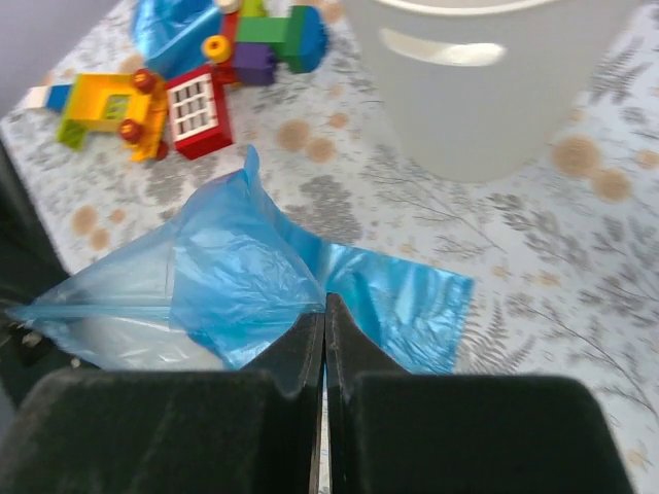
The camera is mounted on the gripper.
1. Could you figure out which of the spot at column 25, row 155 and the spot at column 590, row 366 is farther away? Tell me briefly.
The spot at column 25, row 155, I'd say.
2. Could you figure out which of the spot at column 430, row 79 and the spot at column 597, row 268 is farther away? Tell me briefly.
The spot at column 597, row 268, I'd say.
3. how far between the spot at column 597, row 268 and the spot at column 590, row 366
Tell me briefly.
Around 8 cm.
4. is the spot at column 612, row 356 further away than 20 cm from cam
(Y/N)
Y
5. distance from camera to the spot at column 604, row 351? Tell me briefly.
34 cm.
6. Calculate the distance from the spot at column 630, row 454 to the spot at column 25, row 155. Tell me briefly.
80 cm or so.
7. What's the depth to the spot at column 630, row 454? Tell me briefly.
It's 32 cm away.
